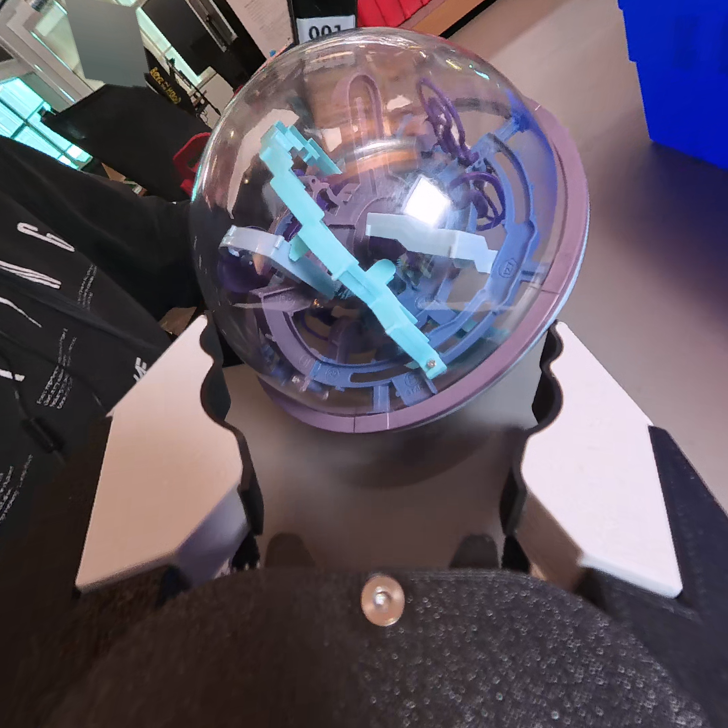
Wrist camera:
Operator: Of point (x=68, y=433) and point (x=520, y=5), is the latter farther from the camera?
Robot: Yes.
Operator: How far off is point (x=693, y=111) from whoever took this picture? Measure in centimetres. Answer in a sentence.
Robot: The range from the camera to point (x=693, y=111) is 16.6 cm.
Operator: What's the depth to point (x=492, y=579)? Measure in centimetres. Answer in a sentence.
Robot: The estimated depth of point (x=492, y=579) from the camera is 5.3 cm.
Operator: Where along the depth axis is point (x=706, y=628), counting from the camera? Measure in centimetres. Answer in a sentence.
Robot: In camera coordinates, point (x=706, y=628) has a depth of 5.0 cm.
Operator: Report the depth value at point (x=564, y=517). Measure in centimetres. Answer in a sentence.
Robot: Point (x=564, y=517) lies at roughly 6.4 cm from the camera.
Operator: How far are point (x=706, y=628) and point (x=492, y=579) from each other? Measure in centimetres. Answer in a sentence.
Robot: The distance separating point (x=706, y=628) and point (x=492, y=579) is roughly 2.9 cm.
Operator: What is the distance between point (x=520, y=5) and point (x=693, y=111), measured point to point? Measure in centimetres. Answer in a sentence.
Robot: As the crow flies, point (x=520, y=5) to point (x=693, y=111) is 45.6 cm.
